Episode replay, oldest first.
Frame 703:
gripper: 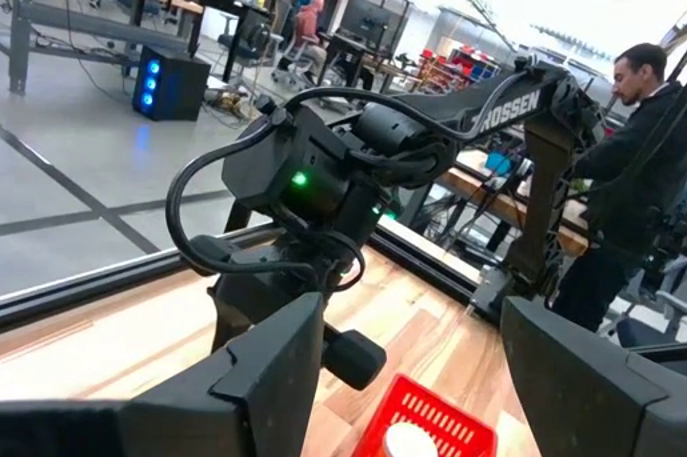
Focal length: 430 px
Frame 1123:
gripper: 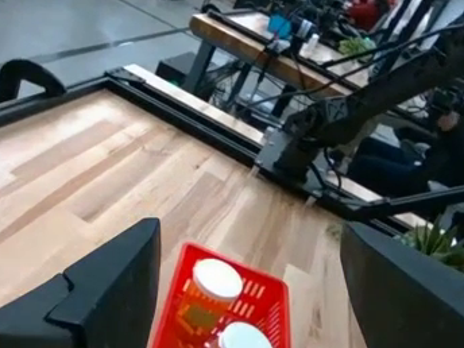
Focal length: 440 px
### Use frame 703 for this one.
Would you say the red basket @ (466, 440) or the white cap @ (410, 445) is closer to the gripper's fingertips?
the white cap

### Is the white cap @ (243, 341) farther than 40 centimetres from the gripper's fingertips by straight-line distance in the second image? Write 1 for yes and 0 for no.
0

